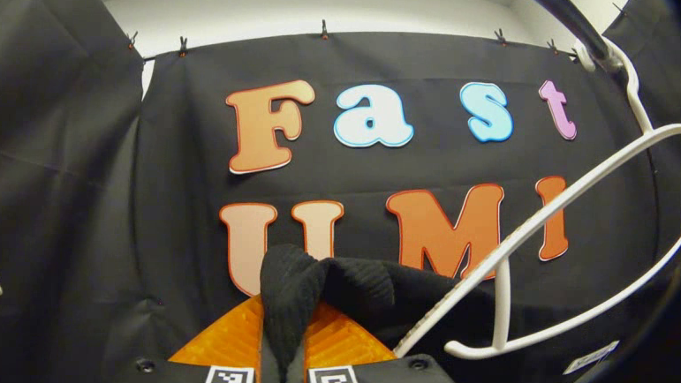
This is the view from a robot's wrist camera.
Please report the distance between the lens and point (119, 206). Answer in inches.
Around 24.1 in
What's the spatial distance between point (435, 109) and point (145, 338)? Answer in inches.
Around 44.5 in
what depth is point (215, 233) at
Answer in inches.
Around 29.1 in
